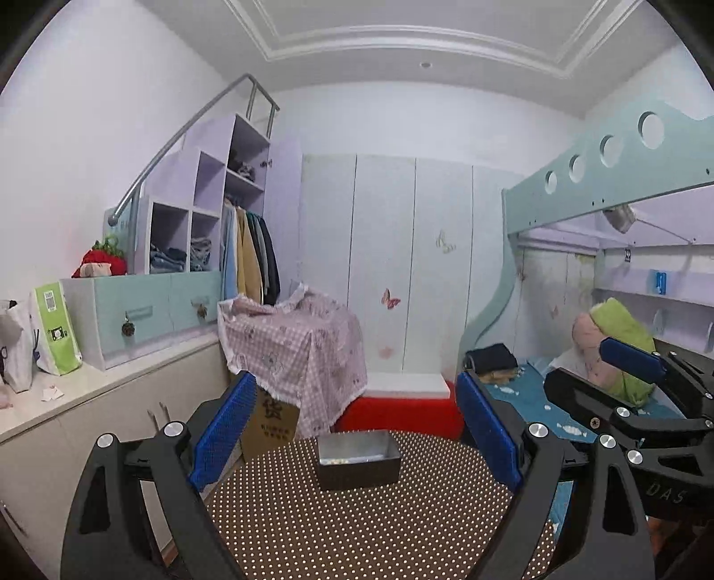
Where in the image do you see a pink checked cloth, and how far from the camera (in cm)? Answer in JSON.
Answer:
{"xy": [295, 348], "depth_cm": 107.3}

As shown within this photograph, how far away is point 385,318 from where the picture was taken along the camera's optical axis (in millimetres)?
1823

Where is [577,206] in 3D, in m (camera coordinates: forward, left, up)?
(0.815, -0.896, 0.380)

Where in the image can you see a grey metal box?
(357, 457)

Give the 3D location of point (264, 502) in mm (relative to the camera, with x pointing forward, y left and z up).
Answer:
(353, 158, -342)

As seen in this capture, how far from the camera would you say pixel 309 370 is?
105.6 centimetres

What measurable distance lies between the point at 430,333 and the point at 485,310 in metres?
0.406

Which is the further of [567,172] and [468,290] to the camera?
[468,290]

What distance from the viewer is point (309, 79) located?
1.677 m

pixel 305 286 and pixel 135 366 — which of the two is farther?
pixel 305 286

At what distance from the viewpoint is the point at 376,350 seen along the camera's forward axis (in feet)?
6.070

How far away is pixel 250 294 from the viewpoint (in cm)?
141.3

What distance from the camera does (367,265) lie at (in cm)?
180.0

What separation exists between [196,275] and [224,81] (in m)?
1.622

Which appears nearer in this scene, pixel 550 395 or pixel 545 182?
pixel 550 395

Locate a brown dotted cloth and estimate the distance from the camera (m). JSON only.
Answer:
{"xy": [357, 527], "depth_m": 0.317}

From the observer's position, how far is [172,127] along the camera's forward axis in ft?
3.572

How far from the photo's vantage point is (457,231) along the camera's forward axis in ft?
5.612

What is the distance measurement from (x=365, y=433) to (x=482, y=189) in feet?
5.768

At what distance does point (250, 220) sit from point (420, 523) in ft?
5.211
